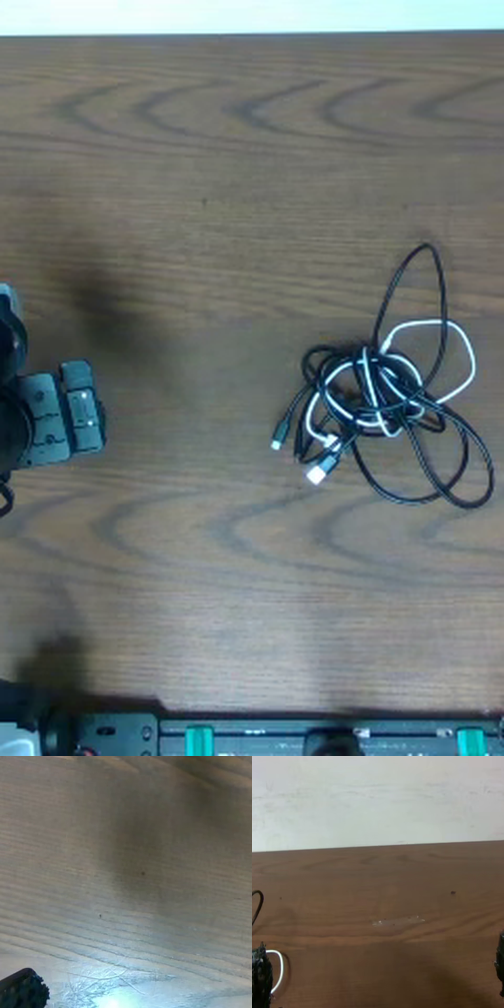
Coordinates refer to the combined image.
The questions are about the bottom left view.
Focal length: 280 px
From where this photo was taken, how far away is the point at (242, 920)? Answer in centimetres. 25.1 cm.
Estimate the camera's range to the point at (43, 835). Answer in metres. 0.274 m.
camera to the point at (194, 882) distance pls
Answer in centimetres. 25.8 cm.
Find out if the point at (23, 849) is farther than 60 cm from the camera No.
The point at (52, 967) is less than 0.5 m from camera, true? Yes.
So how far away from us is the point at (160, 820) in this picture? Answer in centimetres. 26.5 cm.
